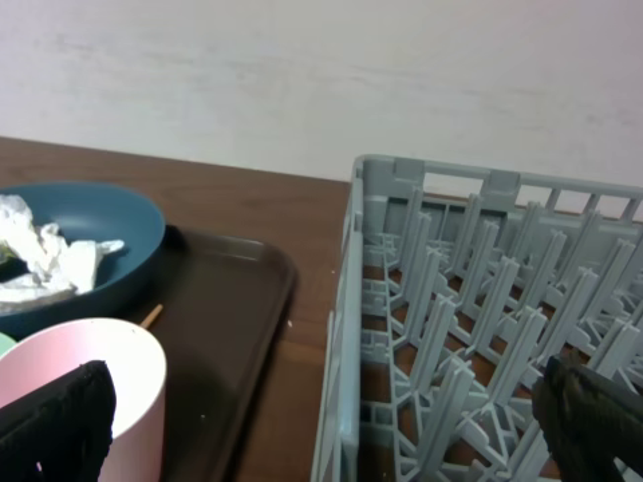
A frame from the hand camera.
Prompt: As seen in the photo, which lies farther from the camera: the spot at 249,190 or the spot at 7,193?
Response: The spot at 249,190.

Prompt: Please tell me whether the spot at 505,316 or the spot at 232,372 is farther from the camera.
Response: The spot at 505,316.

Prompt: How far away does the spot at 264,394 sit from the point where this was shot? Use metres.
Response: Approx. 0.295 m.

